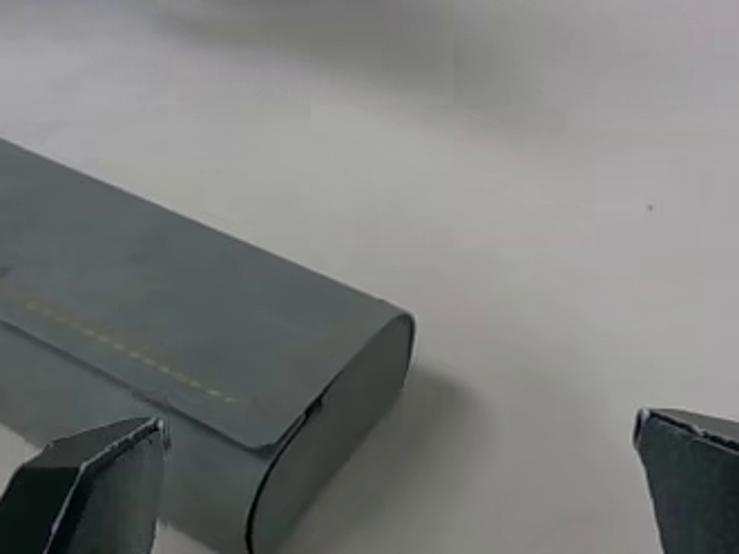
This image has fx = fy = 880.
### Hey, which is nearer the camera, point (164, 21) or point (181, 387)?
point (181, 387)

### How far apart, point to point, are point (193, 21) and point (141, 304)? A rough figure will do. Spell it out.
sixteen centimetres

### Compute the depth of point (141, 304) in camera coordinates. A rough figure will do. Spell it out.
fifteen centimetres

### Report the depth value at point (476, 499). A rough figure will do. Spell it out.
sixteen centimetres

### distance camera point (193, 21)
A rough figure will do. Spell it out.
twenty-nine centimetres

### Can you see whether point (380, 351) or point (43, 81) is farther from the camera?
point (43, 81)

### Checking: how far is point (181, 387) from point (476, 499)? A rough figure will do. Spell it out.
six centimetres

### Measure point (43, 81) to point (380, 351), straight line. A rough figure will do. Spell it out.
sixteen centimetres

